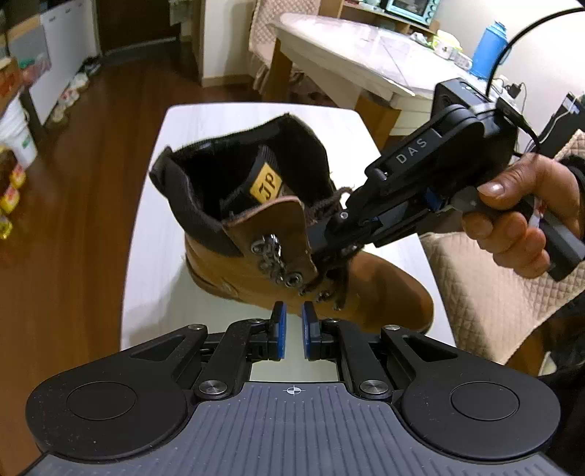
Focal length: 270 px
1. Which of the spot at pixel column 457, row 109 and the spot at pixel column 157, row 334 is the camera farther from?
spot at pixel column 157, row 334
2. whats closer to the camera the spot at pixel column 137, row 315 or the spot at pixel column 373, row 84
spot at pixel column 137, row 315
3. Is the camera more than 0.3 metres away from the spot at pixel column 396, row 116?
Yes
4. What's the distance from my viewpoint to the spot at pixel column 166, row 324? Answer in m. No need to be exact. Leave out the unit.
0.27
5. I'm wondering how far the spot at pixel column 137, row 315 is from the spot at pixel column 166, row 324. Answer in m. No need to be exact. Leave out the unit.
0.04
6. What distance separates the spot at pixel column 240, row 71 from the camera? Answer in m. No need to be exact. Leave out the unit.
1.73
